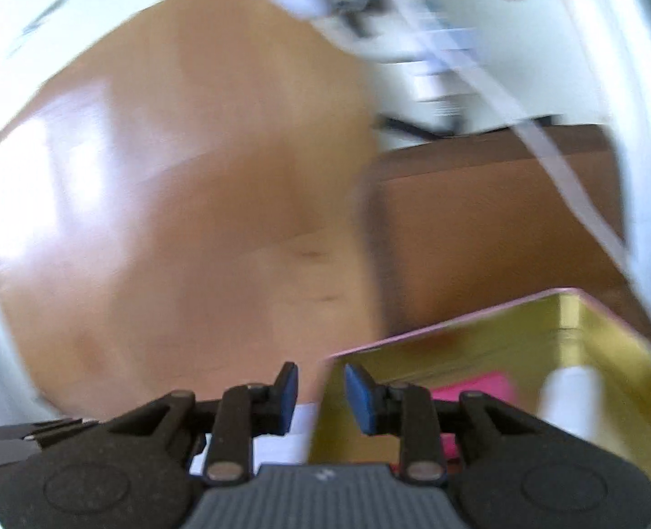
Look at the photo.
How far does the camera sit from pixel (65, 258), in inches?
Its depth is about 15.0 inches.
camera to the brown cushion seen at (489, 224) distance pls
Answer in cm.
Roughly 32.1 centimeters from the viewpoint.
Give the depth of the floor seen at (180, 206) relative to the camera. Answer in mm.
The floor seen at (180, 206) sits about 347 millimeters away.
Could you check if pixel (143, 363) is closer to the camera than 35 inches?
yes
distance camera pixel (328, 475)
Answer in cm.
5.3 centimeters from the camera.
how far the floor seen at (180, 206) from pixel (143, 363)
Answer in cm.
approx 24.1 centimeters
